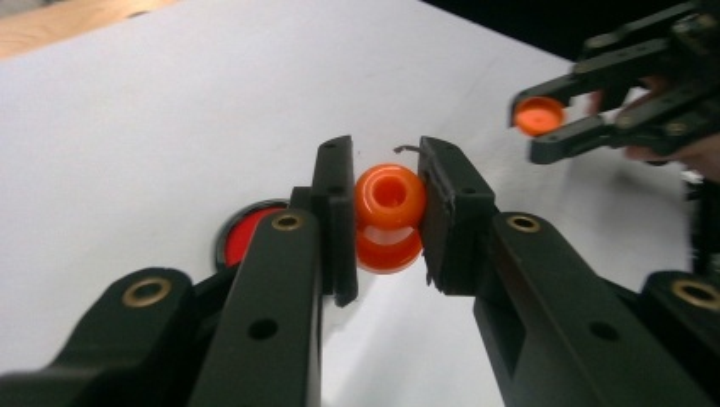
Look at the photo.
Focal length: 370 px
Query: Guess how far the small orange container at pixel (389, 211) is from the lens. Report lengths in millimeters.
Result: About 99mm.
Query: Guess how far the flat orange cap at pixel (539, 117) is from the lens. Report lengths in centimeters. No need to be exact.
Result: About 22cm.
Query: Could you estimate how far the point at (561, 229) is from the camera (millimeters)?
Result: About 259mm.
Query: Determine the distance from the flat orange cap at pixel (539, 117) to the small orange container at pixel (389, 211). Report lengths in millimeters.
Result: About 161mm.
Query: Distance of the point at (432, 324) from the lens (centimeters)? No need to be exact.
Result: About 20cm.
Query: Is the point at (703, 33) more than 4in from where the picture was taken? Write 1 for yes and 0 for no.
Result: 1
